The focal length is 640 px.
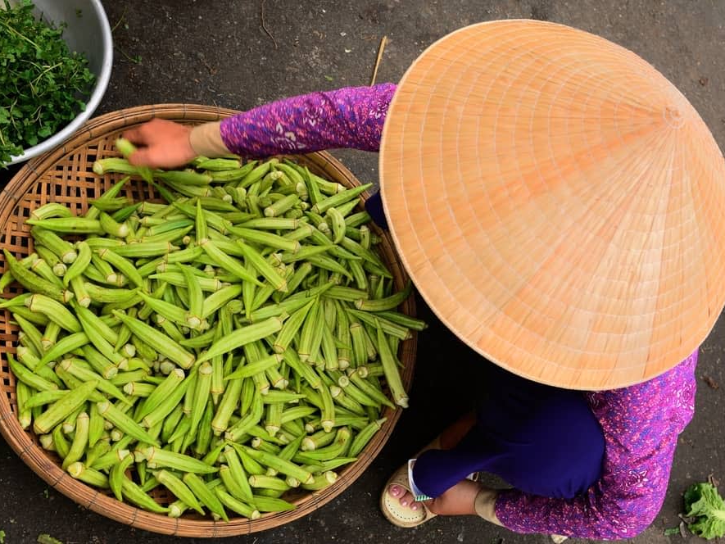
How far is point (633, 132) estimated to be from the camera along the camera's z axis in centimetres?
139

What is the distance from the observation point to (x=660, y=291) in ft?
4.96

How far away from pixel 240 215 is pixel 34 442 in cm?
112

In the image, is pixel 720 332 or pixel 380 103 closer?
pixel 380 103

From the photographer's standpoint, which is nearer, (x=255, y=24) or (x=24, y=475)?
(x=24, y=475)

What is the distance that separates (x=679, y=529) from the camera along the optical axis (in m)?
3.74

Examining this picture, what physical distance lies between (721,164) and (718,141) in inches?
128

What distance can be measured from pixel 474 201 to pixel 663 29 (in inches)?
148

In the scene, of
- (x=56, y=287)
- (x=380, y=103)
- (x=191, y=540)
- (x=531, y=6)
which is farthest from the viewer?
(x=531, y=6)

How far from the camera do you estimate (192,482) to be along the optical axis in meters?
2.40

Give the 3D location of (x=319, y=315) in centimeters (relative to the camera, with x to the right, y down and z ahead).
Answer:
(-18, 18, 262)

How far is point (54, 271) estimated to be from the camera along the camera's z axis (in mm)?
2361

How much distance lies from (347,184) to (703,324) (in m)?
1.63

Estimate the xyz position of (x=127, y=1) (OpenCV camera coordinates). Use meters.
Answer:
(-1.16, -1.34, 3.15)

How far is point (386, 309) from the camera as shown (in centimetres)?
272

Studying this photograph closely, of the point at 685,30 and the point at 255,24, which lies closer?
the point at 255,24

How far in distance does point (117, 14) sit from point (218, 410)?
2.02m

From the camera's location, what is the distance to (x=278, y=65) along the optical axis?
11.1 feet

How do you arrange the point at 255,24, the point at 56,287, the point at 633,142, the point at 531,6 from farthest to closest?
the point at 531,6 > the point at 255,24 > the point at 56,287 > the point at 633,142

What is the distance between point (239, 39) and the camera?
10.9 ft

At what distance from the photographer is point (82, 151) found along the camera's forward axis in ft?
8.14

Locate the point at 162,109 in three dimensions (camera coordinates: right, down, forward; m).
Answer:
(-0.79, -0.64, 2.51)

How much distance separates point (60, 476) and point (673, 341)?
1.96m
